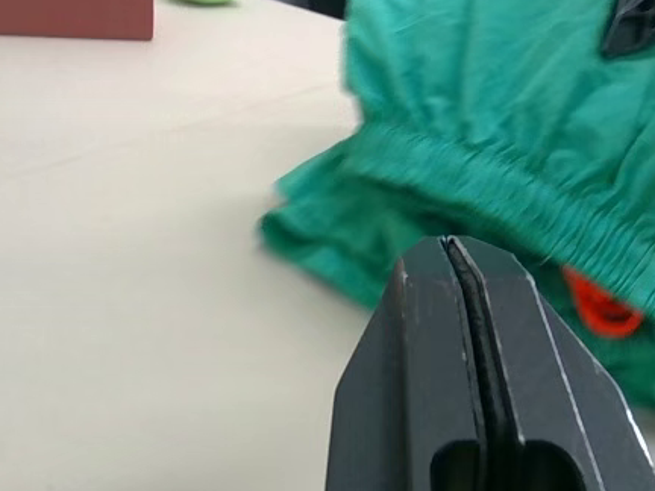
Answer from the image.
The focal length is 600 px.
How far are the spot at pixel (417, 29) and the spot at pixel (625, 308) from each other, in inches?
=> My estimate is 5 in.
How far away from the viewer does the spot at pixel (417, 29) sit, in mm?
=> About 242 mm.
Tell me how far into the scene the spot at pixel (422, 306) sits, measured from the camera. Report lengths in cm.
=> About 7 cm.
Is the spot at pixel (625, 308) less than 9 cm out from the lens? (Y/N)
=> N
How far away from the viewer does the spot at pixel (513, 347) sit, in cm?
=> 6 cm from the camera.
